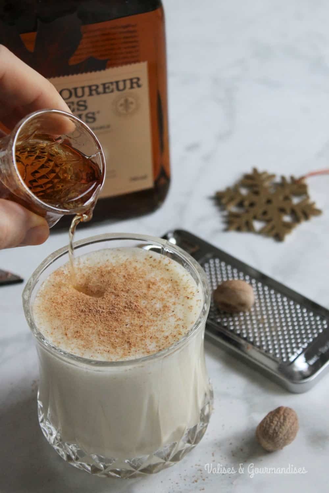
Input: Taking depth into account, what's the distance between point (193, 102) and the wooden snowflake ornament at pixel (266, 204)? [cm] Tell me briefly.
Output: roughly 14.2cm
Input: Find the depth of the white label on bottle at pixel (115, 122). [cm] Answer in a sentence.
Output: It's about 56.7cm away.
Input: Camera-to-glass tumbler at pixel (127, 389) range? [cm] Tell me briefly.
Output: Roughly 42.5cm from the viewpoint.
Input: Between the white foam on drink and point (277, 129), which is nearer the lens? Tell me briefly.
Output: The white foam on drink, it seems.
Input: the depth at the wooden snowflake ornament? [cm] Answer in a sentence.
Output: I'd estimate 61.8cm.
